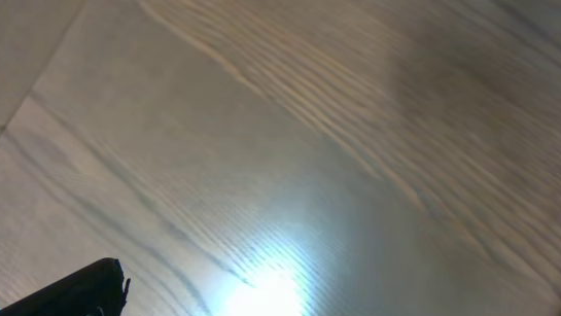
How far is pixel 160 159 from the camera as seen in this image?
42.2 cm

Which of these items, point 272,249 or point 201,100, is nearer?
point 272,249

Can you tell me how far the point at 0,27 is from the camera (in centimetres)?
41.1

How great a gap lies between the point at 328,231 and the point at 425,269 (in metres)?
0.108

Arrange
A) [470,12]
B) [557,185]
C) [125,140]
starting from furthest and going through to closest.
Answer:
[125,140]
[470,12]
[557,185]

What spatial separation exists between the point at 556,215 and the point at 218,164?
0.360m

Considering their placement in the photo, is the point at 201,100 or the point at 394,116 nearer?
the point at 394,116

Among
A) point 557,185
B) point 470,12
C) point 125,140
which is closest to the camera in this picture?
point 557,185

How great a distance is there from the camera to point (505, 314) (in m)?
0.325

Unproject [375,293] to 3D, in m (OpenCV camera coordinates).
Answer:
(0.102, 0.146, 0.355)

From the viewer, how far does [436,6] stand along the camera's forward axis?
35.9 cm

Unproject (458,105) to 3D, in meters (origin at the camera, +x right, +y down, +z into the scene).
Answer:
(0.188, -0.055, 0.348)

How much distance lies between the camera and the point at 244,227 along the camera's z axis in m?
0.392

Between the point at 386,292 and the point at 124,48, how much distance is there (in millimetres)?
440

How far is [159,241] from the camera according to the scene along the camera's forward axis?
416mm

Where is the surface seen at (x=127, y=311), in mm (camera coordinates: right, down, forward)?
(-194, 194, 421)

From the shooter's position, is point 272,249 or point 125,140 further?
point 125,140

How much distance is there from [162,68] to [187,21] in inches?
2.68

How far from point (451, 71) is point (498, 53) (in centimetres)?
5.0

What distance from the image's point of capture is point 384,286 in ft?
1.158

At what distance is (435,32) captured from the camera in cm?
35.7

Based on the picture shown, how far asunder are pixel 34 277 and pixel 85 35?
0.338 m

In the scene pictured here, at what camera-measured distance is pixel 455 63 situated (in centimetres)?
35.1
